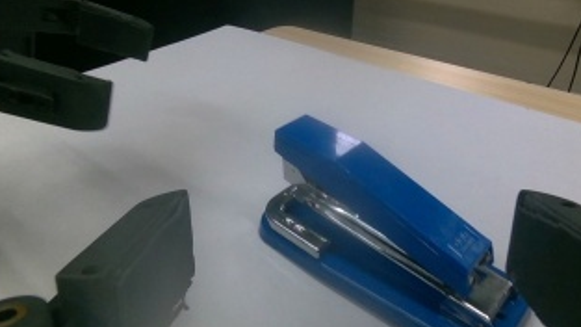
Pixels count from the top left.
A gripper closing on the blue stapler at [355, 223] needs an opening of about 5.8 centimeters.
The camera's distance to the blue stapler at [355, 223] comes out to 19.0 centimeters.
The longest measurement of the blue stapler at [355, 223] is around 12.7 centimeters.
